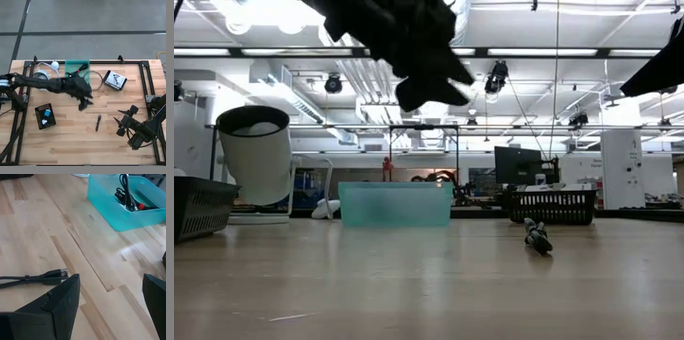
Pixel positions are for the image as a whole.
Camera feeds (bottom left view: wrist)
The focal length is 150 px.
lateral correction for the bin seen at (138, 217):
8.6cm right
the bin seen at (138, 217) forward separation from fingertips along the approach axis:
29.7cm
